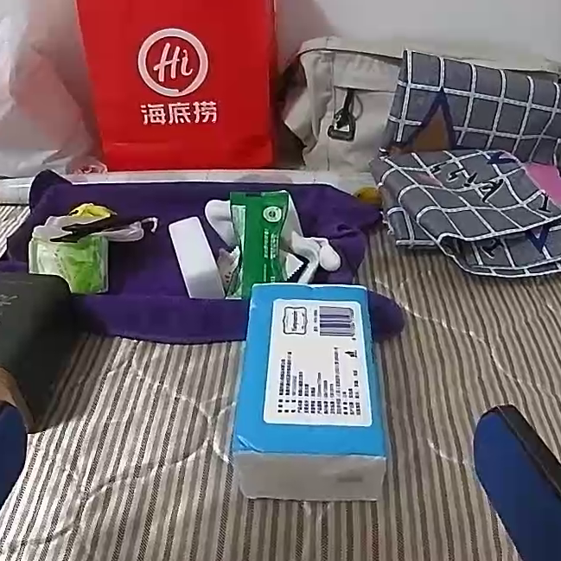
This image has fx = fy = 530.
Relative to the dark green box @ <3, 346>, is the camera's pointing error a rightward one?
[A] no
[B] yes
[B]
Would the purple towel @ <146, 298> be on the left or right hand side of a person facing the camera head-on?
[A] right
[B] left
[A]
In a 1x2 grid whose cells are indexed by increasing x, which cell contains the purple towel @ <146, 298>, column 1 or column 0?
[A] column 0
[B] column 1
[A]
